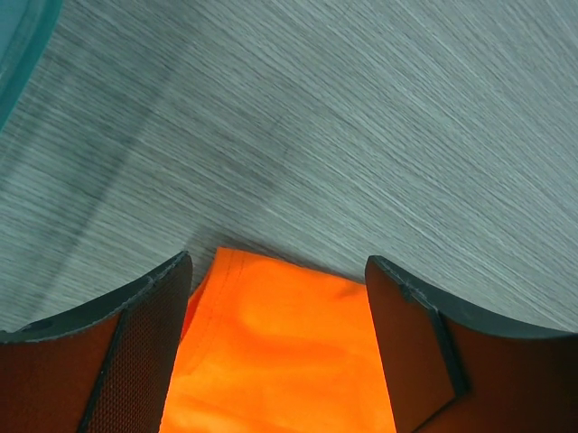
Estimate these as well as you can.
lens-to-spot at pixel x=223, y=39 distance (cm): 18
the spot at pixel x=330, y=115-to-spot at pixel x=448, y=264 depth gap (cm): 5
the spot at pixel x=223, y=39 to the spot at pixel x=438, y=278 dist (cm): 21
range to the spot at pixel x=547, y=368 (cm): 5
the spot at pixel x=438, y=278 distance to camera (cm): 25
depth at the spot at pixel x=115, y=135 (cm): 17
